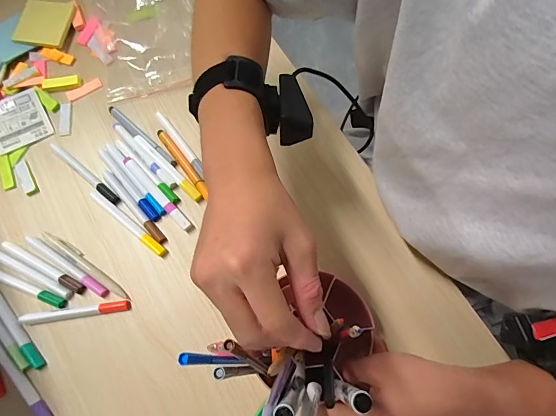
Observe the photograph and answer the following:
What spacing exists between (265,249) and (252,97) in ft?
0.44

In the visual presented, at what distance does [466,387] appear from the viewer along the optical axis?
1.054 ft

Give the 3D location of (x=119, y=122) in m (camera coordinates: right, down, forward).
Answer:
(-0.220, -0.119, 0.518)

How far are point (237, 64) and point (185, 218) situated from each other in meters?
0.23

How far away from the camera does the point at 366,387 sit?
1.172 ft

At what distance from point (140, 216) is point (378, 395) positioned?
343 millimetres

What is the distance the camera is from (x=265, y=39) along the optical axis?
36.6 centimetres

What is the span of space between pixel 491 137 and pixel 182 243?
1.174ft

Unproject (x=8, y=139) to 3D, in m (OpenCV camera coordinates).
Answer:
(-0.373, -0.094, 0.517)

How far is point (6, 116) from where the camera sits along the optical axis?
1.716 ft

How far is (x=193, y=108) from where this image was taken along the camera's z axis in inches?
12.86

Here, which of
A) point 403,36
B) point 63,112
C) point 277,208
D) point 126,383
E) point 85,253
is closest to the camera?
point 277,208

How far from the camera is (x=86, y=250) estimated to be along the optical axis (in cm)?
47.0

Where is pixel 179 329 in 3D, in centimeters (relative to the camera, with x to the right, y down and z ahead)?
(-11.9, 14.7, 45.2)

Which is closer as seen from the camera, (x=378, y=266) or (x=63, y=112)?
(x=378, y=266)

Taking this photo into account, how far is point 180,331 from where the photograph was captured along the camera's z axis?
450 millimetres

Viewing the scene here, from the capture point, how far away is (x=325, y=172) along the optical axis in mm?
502

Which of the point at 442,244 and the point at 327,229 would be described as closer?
the point at 442,244

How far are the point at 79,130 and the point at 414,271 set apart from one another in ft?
1.61

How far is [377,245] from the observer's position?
479 millimetres

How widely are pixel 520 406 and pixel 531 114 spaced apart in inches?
9.41

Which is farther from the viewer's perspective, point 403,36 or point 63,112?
point 63,112

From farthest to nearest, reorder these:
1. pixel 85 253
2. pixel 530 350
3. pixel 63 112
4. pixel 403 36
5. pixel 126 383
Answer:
pixel 63 112 → pixel 85 253 → pixel 126 383 → pixel 530 350 → pixel 403 36
